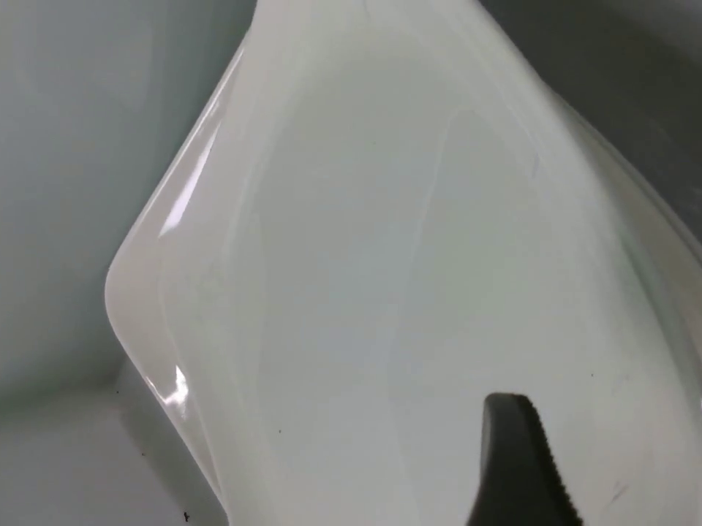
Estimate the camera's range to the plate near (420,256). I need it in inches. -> around 10.4 in
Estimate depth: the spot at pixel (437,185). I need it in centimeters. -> around 25.1 cm
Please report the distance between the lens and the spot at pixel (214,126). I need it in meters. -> around 0.315 m
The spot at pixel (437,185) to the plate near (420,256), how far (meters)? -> around 0.030 m
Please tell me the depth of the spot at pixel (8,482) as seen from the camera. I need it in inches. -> around 14.4 in
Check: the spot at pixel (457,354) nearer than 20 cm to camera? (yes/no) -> no
